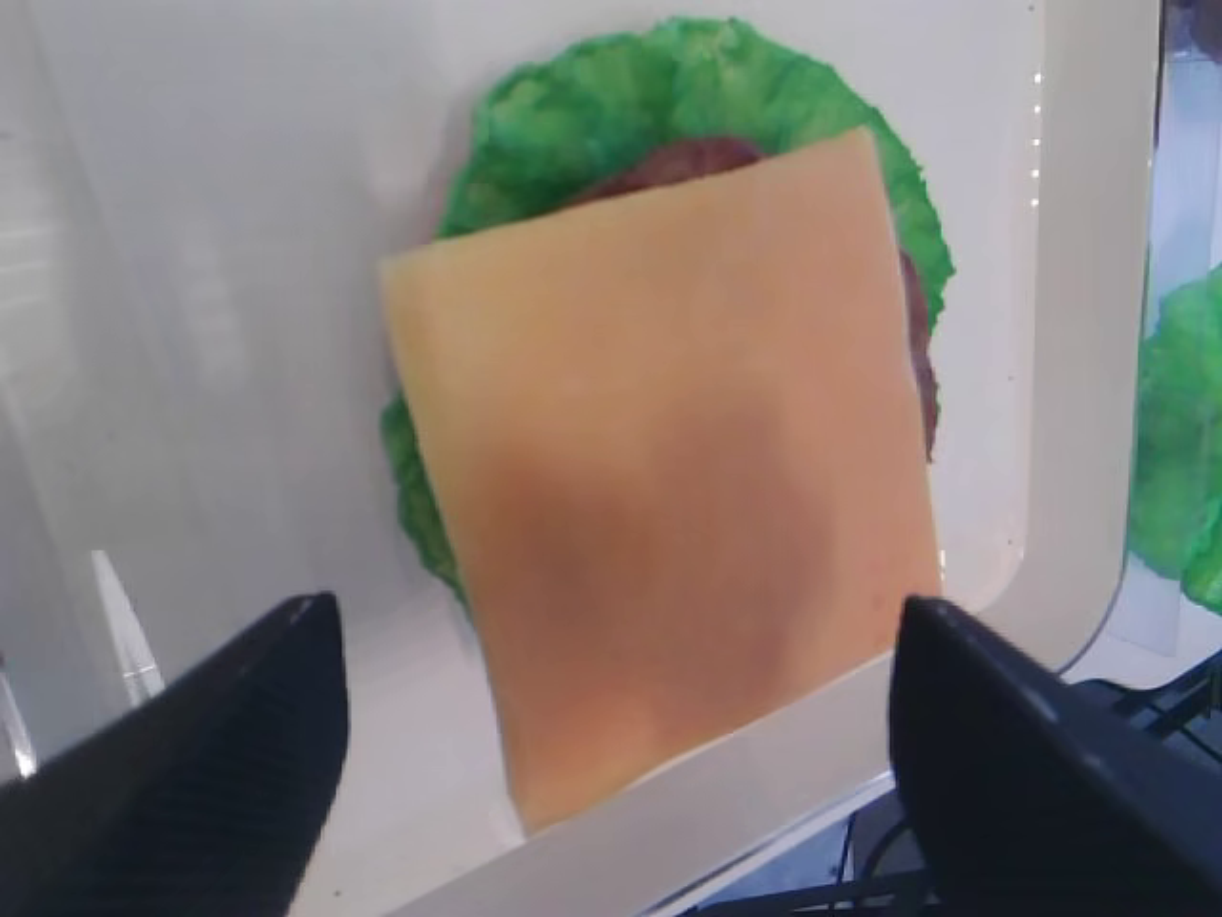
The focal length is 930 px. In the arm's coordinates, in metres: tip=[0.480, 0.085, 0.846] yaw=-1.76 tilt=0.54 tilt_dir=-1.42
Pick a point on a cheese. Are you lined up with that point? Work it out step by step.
Cheese: pixel (659, 480)
Spot straight below the gripper: (562, 590)
Offset right in the picture ~ 0.015 m
Offset up in the picture ~ 0.014 m
Picture right, in the arm's axes = (cos(yaw), sin(yaw)) = (cos(-1.76), sin(-1.76)) = (-0.188, -0.982)
Picture up, in the arm's axes = (-sin(yaw), cos(yaw)) = (0.982, -0.188)
Move = offset right * picture right + offset up * picture up = 0.015 * (-0.188, -0.982) + 0.014 * (0.982, -0.188) = (0.011, -0.017) m
Goal = tip + move = (0.480, 0.085) + (0.011, -0.017) = (0.491, 0.068) m
Distance to move = sqrt(0.011**2 + (-0.017)**2) = 0.02025 m
Lined up (within 0.02 m)? 0.02025 >= 0.02, so no
